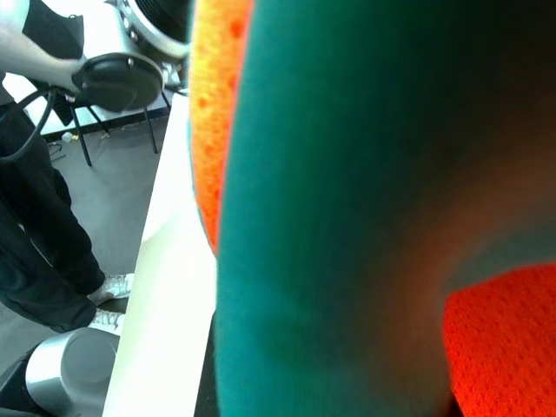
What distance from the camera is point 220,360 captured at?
0.066 meters

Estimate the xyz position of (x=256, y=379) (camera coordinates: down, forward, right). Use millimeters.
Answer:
(33, 66, -3)

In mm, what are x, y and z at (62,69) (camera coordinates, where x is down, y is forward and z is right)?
(-106, 258, -161)

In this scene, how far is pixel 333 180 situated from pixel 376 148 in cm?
1.0

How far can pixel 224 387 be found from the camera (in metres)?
0.065

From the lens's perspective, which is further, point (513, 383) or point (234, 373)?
point (513, 383)

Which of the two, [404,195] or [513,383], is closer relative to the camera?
[404,195]

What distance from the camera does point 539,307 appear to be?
0.097 metres

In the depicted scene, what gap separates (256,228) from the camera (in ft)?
0.198

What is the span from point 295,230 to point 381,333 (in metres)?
0.032

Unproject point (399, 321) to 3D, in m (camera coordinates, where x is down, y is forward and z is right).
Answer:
(0.025, 0.075, 0.028)

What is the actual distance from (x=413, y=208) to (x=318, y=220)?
0.024 metres

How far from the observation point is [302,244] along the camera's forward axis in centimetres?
6.2

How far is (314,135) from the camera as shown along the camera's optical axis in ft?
0.188

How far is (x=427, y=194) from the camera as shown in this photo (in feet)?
0.237

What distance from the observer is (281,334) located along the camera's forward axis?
2.55 inches

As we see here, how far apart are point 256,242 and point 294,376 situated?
2.8 centimetres

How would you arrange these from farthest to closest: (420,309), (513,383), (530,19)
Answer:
(513,383), (420,309), (530,19)

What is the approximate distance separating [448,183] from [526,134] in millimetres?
17

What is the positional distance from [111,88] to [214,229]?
25.8 cm

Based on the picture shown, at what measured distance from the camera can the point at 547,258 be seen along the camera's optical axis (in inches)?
3.55

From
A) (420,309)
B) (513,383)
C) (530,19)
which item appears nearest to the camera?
(530,19)

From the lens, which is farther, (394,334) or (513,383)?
(513,383)
